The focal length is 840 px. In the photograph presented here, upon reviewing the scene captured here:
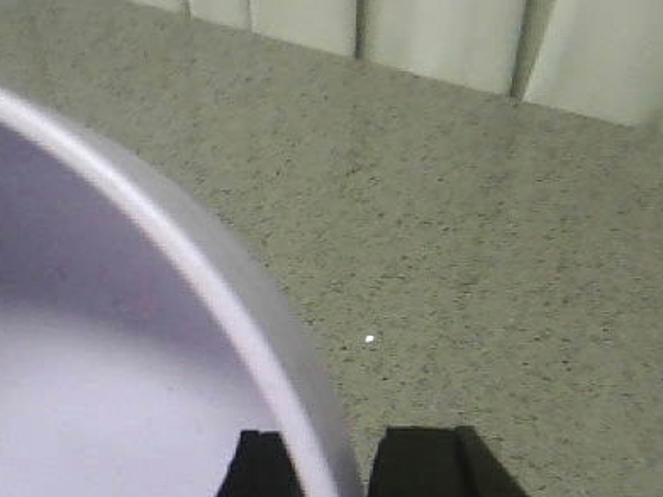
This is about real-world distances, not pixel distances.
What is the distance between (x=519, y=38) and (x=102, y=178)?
1.934 ft

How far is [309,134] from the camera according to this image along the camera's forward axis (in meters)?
0.627

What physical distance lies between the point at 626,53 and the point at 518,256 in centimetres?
18.0

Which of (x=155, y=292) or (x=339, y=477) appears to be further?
(x=155, y=292)

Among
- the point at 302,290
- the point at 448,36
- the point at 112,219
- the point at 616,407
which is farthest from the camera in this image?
the point at 448,36

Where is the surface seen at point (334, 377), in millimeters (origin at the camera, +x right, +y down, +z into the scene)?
(2, 74, 476)

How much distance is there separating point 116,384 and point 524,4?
534 mm

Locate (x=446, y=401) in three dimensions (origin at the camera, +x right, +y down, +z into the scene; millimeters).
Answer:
(64, 85, 464)

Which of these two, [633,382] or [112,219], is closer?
[112,219]

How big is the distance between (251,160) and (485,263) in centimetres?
18.6

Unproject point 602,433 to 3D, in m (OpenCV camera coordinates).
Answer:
(0.147, 0.100, 0.449)

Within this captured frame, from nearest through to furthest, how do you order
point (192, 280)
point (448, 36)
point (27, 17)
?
point (192, 280), point (448, 36), point (27, 17)

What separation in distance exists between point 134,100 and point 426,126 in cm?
22.5

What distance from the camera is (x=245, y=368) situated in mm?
134

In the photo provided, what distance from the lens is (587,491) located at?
0.425m

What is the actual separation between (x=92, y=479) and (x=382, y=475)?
72 millimetres

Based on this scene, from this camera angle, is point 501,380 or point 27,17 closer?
point 501,380

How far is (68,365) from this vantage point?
152 mm

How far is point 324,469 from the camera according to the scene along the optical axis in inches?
3.33

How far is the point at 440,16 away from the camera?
0.644m

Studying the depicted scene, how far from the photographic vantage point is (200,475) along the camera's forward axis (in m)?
0.146

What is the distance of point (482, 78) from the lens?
0.661 metres

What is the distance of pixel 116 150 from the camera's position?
3.80 inches
